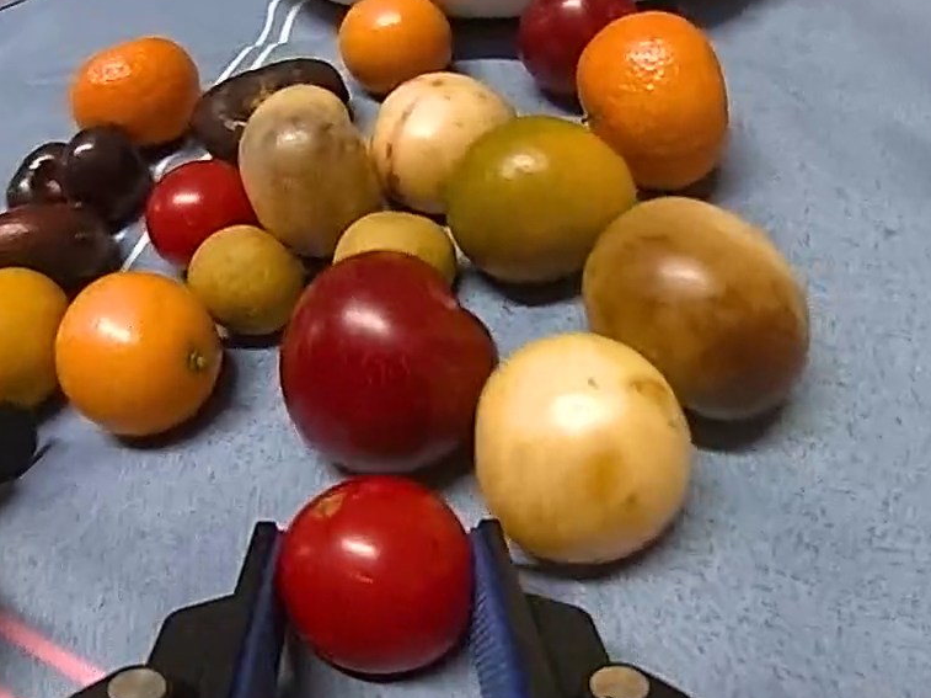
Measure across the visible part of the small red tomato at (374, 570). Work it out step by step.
Real size ≈ 3.2 cm
Opposite edges: (374, 475), (374, 678)
Apparent size = 678 - 475 = 203 px
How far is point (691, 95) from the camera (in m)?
0.156
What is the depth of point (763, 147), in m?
0.180
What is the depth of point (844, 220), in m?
0.158
